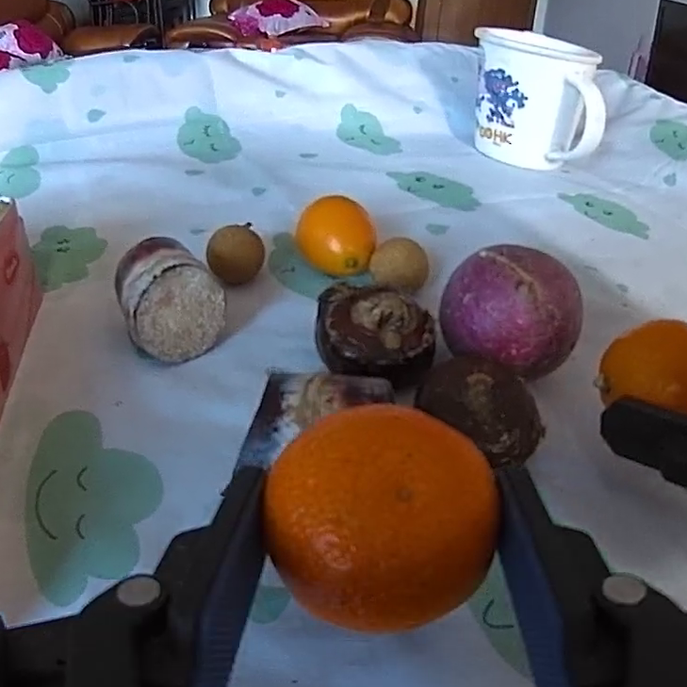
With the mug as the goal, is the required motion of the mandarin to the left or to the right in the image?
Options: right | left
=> right
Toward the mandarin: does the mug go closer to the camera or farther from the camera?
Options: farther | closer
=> closer
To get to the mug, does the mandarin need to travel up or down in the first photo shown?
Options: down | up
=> up
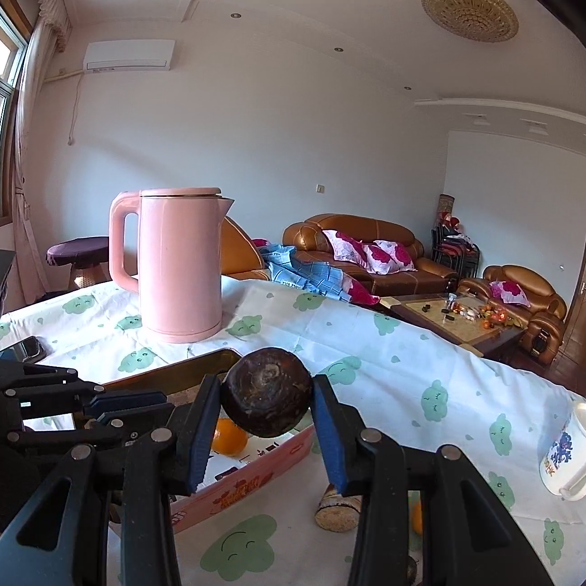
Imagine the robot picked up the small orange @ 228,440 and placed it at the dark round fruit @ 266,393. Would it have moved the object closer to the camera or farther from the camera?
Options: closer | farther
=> closer
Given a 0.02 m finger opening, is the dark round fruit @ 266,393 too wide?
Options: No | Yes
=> Yes
